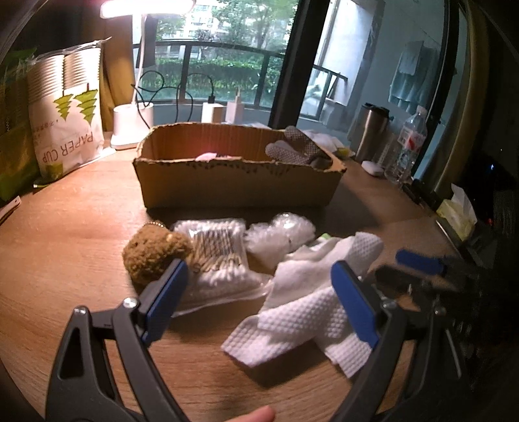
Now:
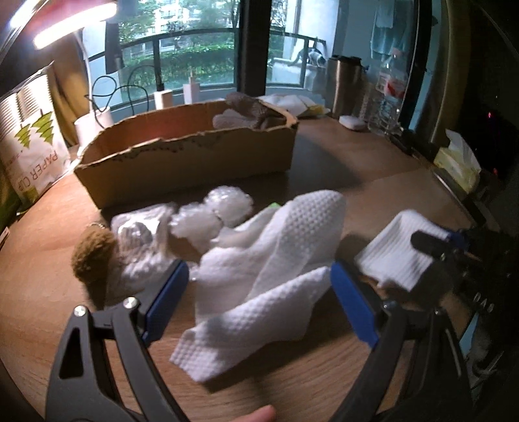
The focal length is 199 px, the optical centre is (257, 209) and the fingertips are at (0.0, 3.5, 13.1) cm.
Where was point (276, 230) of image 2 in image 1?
[339, 256]
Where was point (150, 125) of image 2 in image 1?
[204, 136]
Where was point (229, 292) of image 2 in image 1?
[295, 293]
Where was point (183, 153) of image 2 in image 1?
[254, 176]
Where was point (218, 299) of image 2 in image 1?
[285, 297]
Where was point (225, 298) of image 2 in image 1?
[290, 297]
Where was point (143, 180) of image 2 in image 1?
[207, 191]
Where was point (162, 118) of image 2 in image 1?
[216, 132]
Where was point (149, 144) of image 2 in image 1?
[226, 160]
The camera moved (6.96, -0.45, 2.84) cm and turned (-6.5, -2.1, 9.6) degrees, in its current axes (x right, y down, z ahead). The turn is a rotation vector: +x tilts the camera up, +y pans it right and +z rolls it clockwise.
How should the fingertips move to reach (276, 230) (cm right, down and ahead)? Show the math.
Same point in image 1: (339, 256)
Lens distortion: too large to triangulate
Estimated depth ≈ 13.6 cm
Right of the camera = (x - centre x) × depth / focal length = (276 - 257) × 13.6 / 199 = 1.3 cm
Down from the camera = (y - centre y) × depth / focal length = (230 - 209) × 13.6 / 199 = 1.4 cm
From the fingertips = (right, down, depth) - fingertips = (1.3, 1.4, 13.6) - (0.0, 3.5, 13.1) = (1.3, -2.1, 0.5) cm
Would closing now pinch that exact spot? maybe
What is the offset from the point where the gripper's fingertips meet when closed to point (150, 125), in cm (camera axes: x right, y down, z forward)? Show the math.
Same point in image 1: (204, 136)
Lens distortion: too large to triangulate
Estimated depth ≈ 25.3 cm
Right of the camera ≈ -16.5 cm
Down from the camera ≈ -12.9 cm
From the fingertips = (right, down, depth) - fingertips = (-16.5, -12.9, 25.3) - (0.0, 3.5, 13.1) = (-16.5, -16.4, 12.2) cm
Would closing now pinch that exact spot? no
